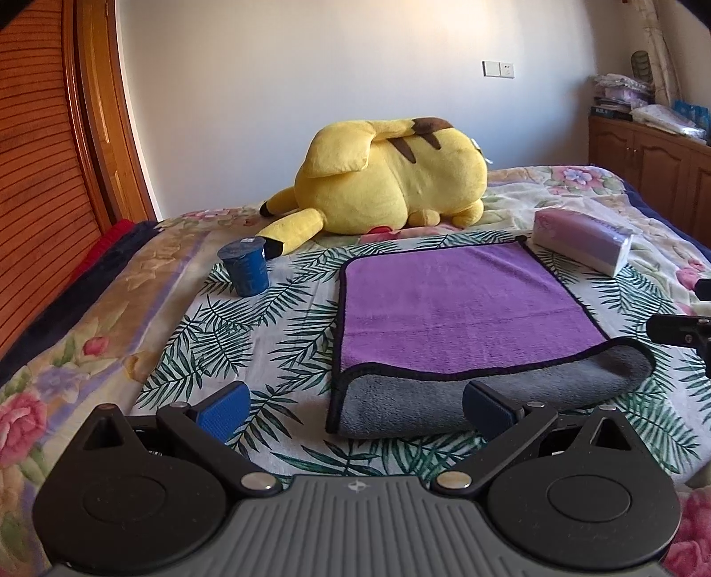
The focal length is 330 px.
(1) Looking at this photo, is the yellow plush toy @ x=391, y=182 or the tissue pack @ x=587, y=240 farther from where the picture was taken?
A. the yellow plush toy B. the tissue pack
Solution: A.
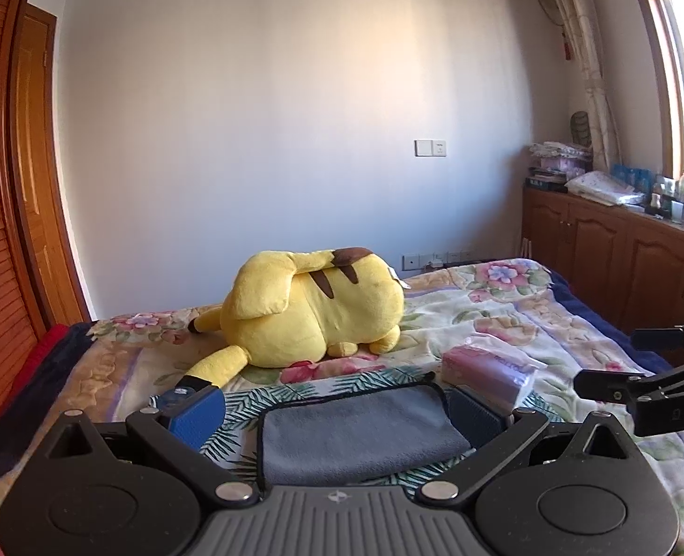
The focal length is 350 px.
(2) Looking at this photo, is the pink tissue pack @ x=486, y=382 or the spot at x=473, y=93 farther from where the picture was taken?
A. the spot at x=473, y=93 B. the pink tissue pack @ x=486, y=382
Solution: A.
